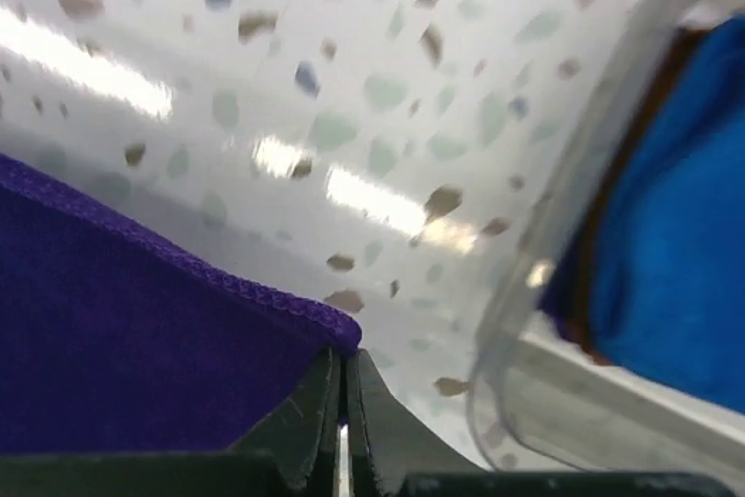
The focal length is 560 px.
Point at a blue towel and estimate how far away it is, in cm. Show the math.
Position in the image: (693, 279)
Edges: (691, 64), (691, 392)
Size in pixels = 392 - 64 = 328 px
Actual size ≈ 13.8 cm
Distance from the camera = focal length * actual size / size in pixels = 560 * 13.8 / 328 = 23.6 cm
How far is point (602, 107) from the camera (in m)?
0.29
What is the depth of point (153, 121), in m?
0.27
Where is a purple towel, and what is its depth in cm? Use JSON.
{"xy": [48, 327], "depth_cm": 26.5}
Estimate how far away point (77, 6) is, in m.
0.26
